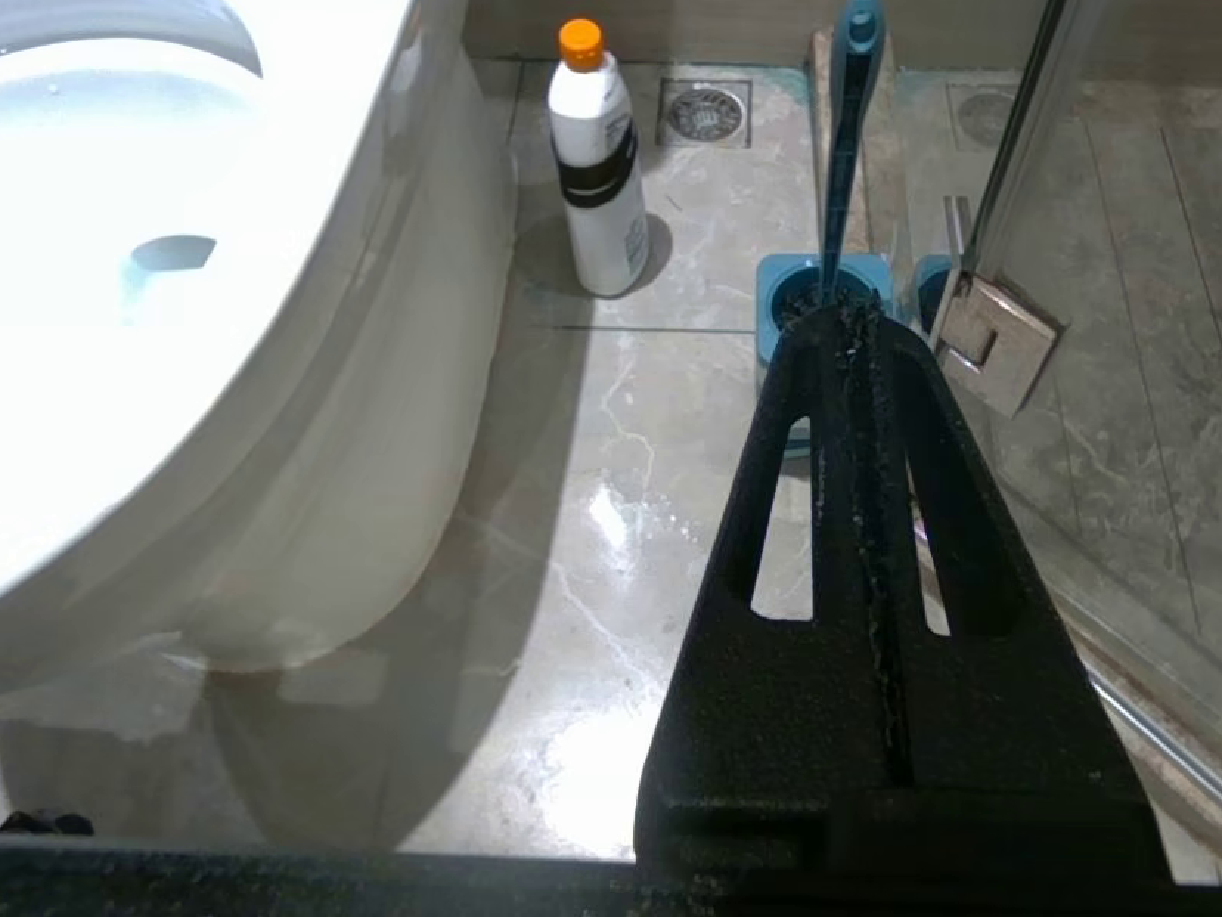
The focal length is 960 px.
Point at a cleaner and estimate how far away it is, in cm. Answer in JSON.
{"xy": [591, 107], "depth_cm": 67.2}
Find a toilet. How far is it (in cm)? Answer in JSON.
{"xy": [164, 183], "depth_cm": 61.4}
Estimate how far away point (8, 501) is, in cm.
33.0
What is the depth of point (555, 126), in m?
0.683
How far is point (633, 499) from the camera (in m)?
0.724
